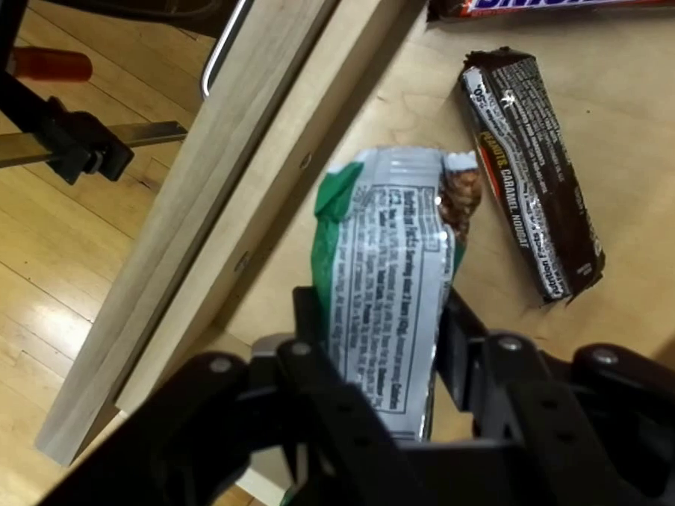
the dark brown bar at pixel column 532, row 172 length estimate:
12.0 centimetres
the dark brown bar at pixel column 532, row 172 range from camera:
24.2 centimetres
